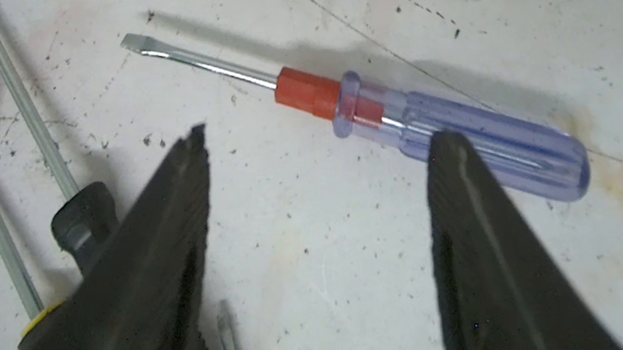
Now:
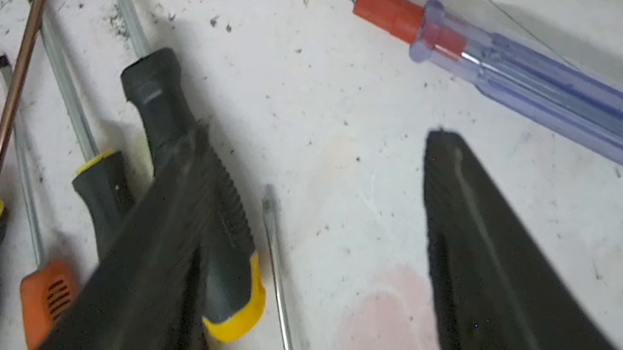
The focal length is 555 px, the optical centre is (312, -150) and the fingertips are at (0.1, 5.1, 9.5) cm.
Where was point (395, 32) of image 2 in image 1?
[317, 112]
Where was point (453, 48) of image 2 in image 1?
[372, 116]
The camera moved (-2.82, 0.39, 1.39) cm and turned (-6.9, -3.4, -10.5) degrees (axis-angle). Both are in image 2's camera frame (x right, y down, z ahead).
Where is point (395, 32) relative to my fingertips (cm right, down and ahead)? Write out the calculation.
Match in image 1: (317, 112)
Lens distortion: small
Without the rotation = (317, 112) rotated by (6.9, 3.4, 10.5) degrees = (309, 34)
Shift in x = 309 − 395 = -86 px
Pixels from centre = 309 − 312 = -3 px
Depth = (focal length × move right − pixels from centre × move ahead) / shift = (555 × (-2.82) − (-3) × 1.39) / (-86) = (-1565.1 − (-4.17)) / (-86) = -1560.93 / (-86) = 18.2 cm
Right of the camera ≈ 2.7 cm
Down from the camera ≈ 5.6 cm
Offset = (right, down, depth) − fingertips = (2.7, 5.6, 18.2) − (0.1, 5.1, 9.5) = (2.6, 0.5, 8.7) cm
Between the fingers? no
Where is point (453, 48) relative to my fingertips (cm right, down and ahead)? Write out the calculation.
Match in image 1: (372, 116)
Lens distortion: small
Without the rotation = (372, 116) rotated by (6.9, 3.4, 10.5) degrees = (360, 48)
Shift in x = 360 − 453 = -93 px
Pixels from centre = 360 − 312 = 48 px
Depth = (focal length × move right − pixels from centre × move ahead) / shift = (555 × (-2.82) − 48 × 1.39) / (-93) = (-1565.1 − 66.72) / (-93) = -1631.82 / (-93) = 17.5 cm
Right of the camera ≈ 4.5 cm
Down from the camera ≈ 5.9 cm
Offset = (right, down, depth) − fingertips = (4.5, 5.9, 17.5) − (0.1, 5.1, 9.5) = (4.4, 0.8, 8.0) cm
Between the fingers? no
